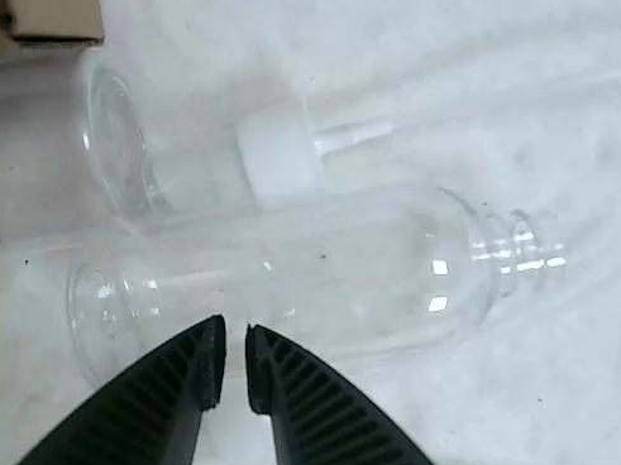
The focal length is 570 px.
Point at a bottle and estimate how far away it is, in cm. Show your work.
Pixel: (378, 272)
Edges: (68, 320), (562, 244)
Size in pixels = √((562 − 68)² + (320 − 244)²) = 500 px
Real size ≈ 13.7 cm
Depth = focal length × real size / size in pixels = 570 × 13.7 / 500 = 15.6 cm
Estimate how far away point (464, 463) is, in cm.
17.9
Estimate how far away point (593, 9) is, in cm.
13.2
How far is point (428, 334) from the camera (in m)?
0.163
